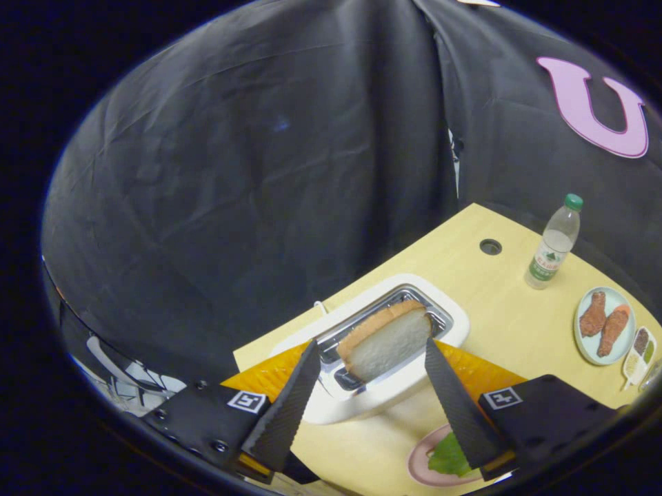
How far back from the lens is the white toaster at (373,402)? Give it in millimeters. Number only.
147

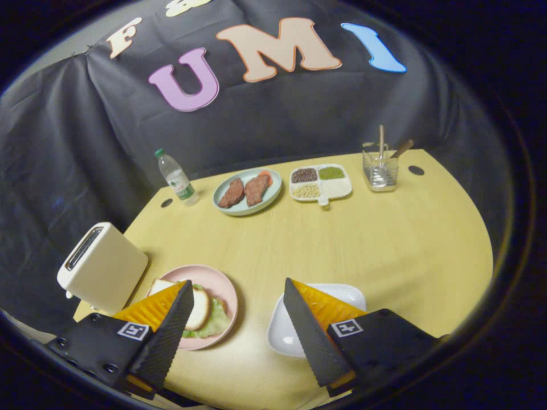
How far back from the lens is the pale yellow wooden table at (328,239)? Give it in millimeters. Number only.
352

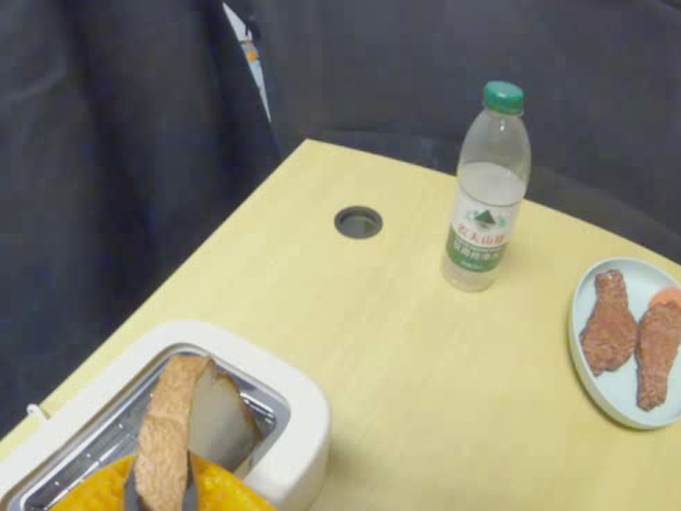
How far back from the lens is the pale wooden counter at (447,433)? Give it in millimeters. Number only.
346

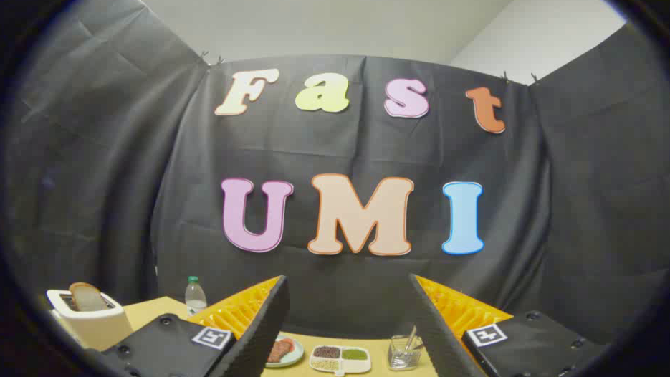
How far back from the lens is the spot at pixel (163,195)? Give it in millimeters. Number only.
843

